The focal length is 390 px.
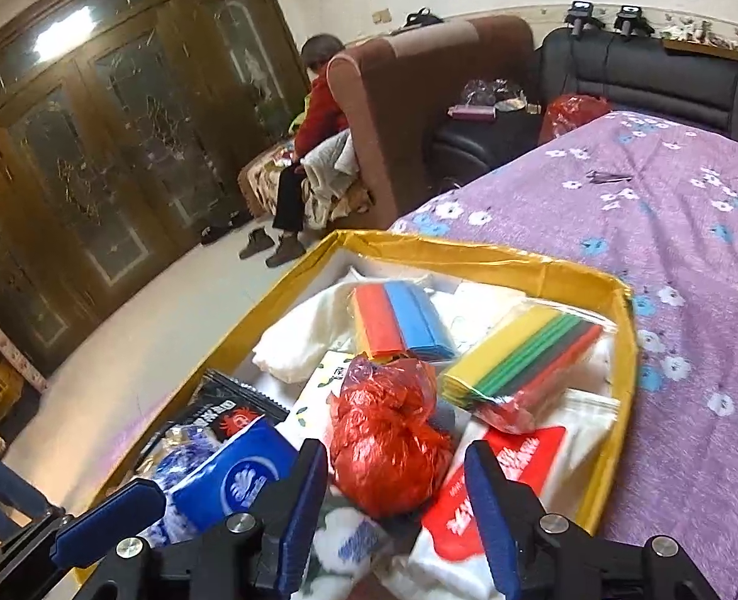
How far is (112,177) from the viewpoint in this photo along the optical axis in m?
2.319

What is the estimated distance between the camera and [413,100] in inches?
49.10

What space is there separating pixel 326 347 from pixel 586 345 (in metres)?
0.150

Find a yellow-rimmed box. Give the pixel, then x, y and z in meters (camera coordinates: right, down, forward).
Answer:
(461, 253), at (0.063, -0.033, 0.261)

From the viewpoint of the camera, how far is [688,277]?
8.73 inches

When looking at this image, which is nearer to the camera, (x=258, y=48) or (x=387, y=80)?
(x=387, y=80)

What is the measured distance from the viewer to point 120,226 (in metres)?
2.482

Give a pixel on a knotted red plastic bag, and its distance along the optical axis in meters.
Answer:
(386,447), 0.139 meters

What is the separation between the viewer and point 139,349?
6.613 ft

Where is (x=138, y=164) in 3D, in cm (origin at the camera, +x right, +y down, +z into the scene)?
(-172.8, -106.5, 242.0)

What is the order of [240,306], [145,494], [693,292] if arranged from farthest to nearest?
[240,306]
[693,292]
[145,494]

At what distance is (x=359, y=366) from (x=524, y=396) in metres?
0.074

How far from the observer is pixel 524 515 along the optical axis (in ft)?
0.243

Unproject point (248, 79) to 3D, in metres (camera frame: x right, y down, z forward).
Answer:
(-0.991, -1.825, 2.698)

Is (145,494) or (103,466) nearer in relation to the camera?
(145,494)

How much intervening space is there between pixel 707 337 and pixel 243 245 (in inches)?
102.39

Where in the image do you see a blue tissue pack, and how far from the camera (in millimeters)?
[236, 480], 125 millimeters

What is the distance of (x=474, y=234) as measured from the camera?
33.0cm

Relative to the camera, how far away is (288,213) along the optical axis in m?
2.031

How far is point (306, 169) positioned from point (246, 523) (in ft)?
4.973
